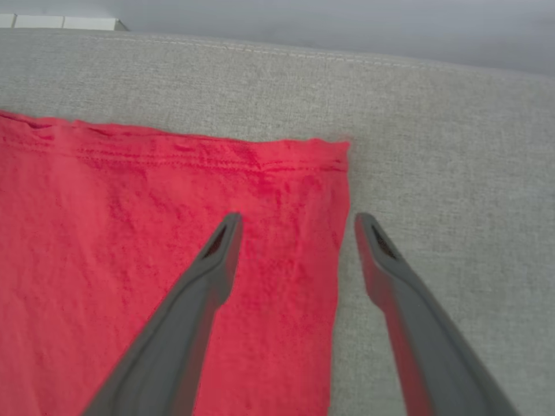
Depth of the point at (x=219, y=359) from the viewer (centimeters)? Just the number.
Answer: 17.2
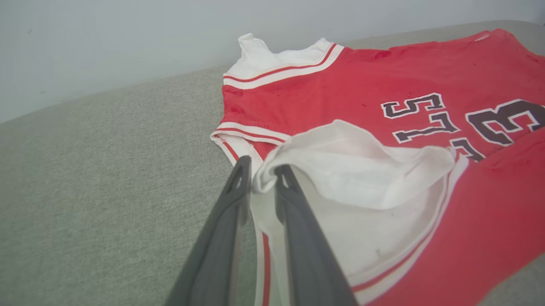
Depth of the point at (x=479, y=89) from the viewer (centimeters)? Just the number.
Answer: 22.3
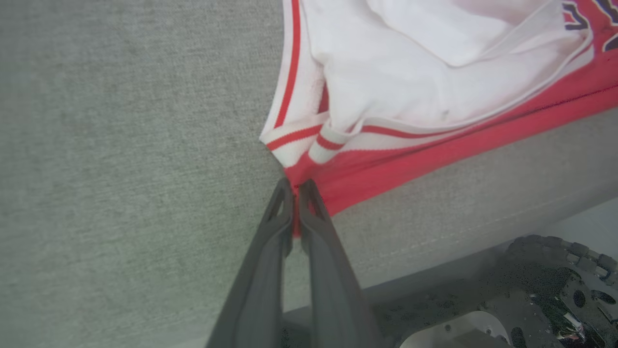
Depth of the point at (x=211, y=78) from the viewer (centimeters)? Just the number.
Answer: 10.5
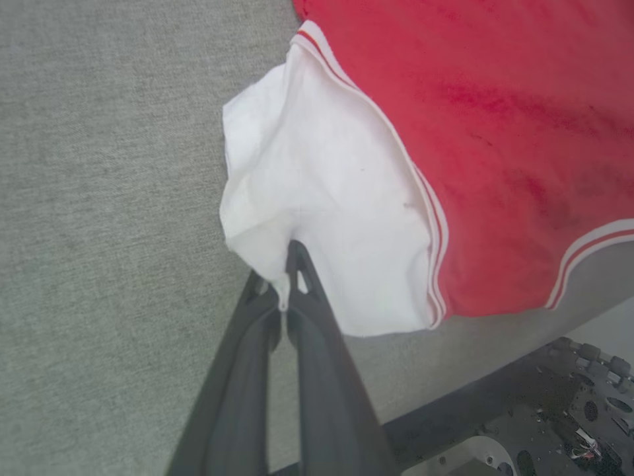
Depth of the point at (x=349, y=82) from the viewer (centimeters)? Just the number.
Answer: 17.0
